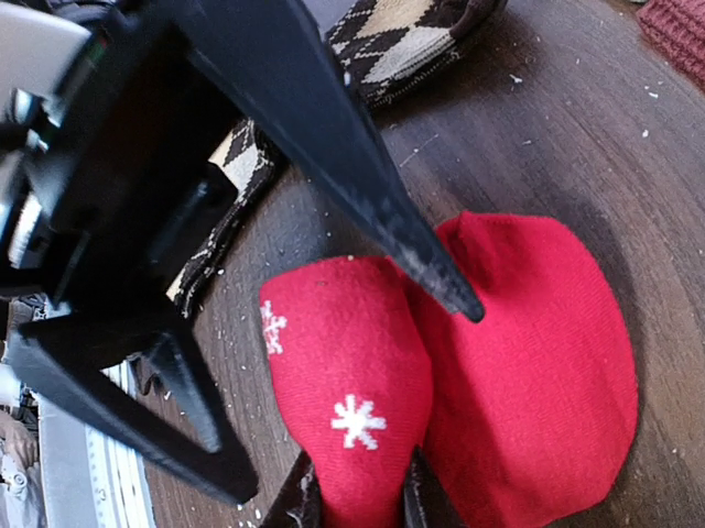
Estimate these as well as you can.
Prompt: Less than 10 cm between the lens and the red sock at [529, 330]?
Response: yep

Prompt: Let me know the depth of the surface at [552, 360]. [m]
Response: 0.075 m.

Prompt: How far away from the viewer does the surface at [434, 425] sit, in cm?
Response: It's roughly 8.5 cm from the lens.

